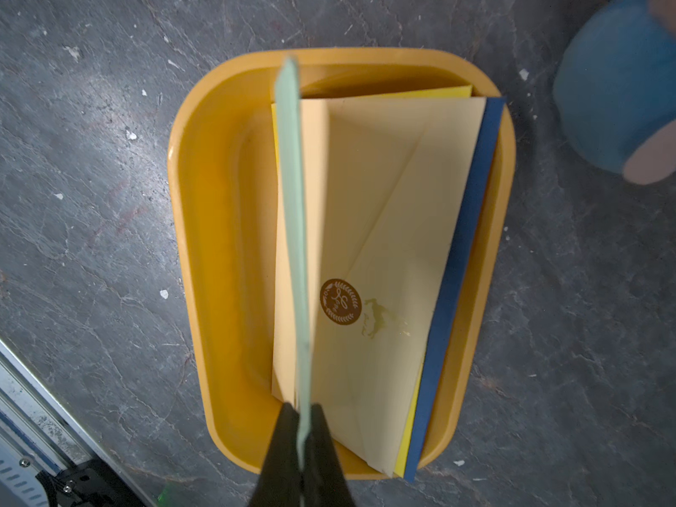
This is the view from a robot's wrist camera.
The span of the brown round seal located at (x=340, y=302) from edge to edge is 2.8cm.
Of the brown round seal located at (x=340, y=302) and the cream envelope located at (x=389, y=210), the one farther from the camera is the brown round seal.
Taking depth into account, the brown round seal located at (x=340, y=302) and the box located at (x=196, y=220) are 9.5cm apart.
